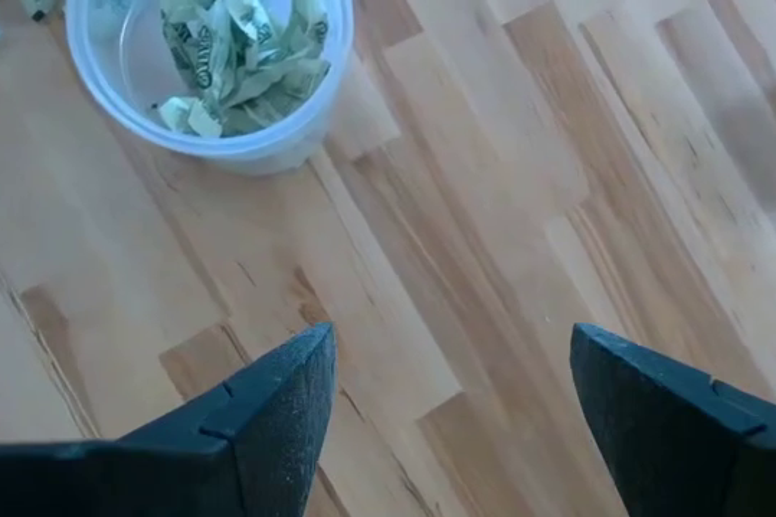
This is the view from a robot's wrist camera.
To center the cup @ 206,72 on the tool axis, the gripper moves 0.10m left and 0.06m up.
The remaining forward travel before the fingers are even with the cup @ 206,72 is 0.12m.
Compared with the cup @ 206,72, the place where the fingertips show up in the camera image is lower.
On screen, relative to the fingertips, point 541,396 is lower.
